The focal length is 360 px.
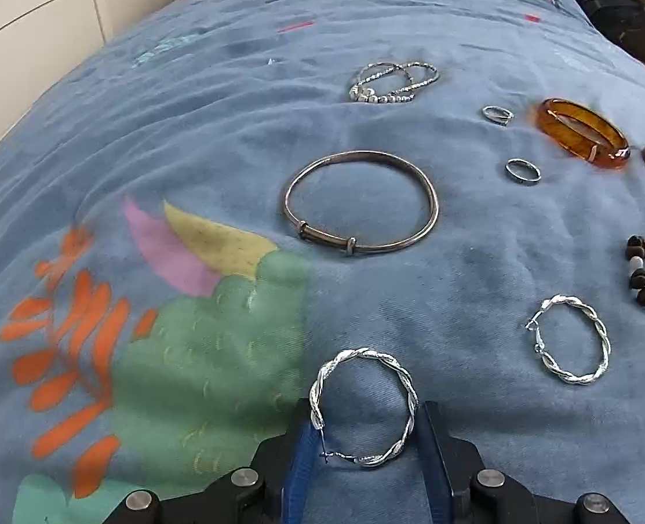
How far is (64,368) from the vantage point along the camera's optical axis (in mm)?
119

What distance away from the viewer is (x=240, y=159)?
0.594ft

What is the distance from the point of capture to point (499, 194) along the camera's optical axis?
158mm

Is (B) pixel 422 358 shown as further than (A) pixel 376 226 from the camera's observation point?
No

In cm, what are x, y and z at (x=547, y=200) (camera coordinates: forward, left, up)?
(15.4, -11.2, 3.5)

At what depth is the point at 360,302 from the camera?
0.418 feet

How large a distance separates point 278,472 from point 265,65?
29.2cm

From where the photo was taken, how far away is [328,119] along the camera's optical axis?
199mm

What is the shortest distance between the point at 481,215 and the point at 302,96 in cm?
14.2

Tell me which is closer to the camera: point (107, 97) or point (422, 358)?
point (422, 358)

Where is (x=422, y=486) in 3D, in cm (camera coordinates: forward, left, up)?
(8.8, -2.9, -6.6)

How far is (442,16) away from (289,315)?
19.52 inches

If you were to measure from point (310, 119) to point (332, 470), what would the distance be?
0.180 meters

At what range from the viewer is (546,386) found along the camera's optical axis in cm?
10.2

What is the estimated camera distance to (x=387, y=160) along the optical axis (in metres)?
0.176

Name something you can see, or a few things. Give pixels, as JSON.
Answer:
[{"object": "twisted silver hoop", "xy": [360, 356]}, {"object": "plain silver bangle", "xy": [360, 156]}]

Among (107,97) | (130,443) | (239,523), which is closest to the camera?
(239,523)

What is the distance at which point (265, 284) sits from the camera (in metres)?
0.134
